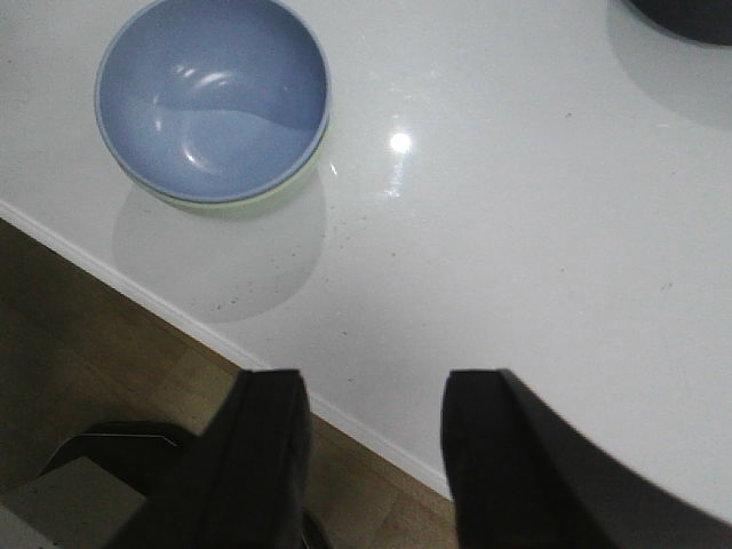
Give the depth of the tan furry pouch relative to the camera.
I can't answer that: there isn't a tan furry pouch in the photo.
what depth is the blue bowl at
around 38.1cm
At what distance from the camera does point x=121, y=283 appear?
around 36.1cm
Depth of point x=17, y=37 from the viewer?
around 42.8cm
